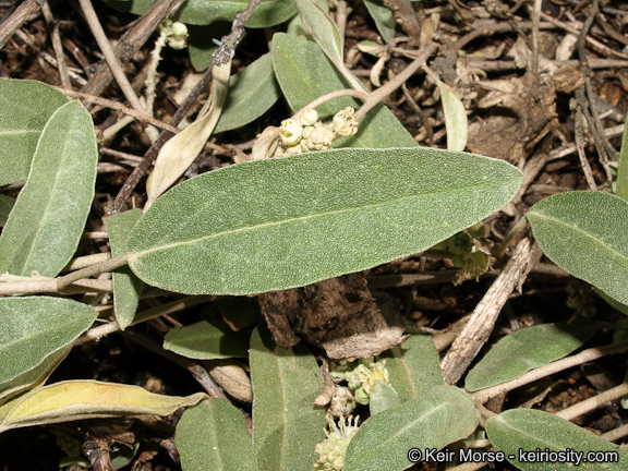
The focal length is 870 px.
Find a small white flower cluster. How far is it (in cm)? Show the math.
Position in the image: (314, 132)
Edge pixels: (277, 146), (355, 120)
Apparent span = √((355 − 277)² + (146 − 120)²) = 82 px
Real span ≈ 1.0 cm
Depth = focal length × real span ÷ apparent span = 870 × 1.0 ÷ 82 = 10.6 cm
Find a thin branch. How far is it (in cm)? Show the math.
Position in the image: (486, 314)
Edge pixels: (445, 382), (530, 241)
Apparent span = √((530 − 445)² + (382 − 241)²) = 165 px
Real span ≈ 2.1 cm
Depth = focal length × real span ÷ apparent span = 870 × 2.1 ÷ 165 = 11.1 cm
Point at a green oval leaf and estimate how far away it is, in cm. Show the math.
Position in the image: (312, 217)
Edge pixels: (132, 250), (518, 178)
Apparent span = √((518 − 132)² + (250 − 178)²) = 393 px
Real span ≈ 4.2 cm
Depth = focal length × real span ÷ apparent span = 870 × 4.2 ÷ 393 = 9.3 cm
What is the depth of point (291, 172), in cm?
9.4
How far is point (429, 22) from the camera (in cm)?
13.0
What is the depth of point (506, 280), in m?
0.111
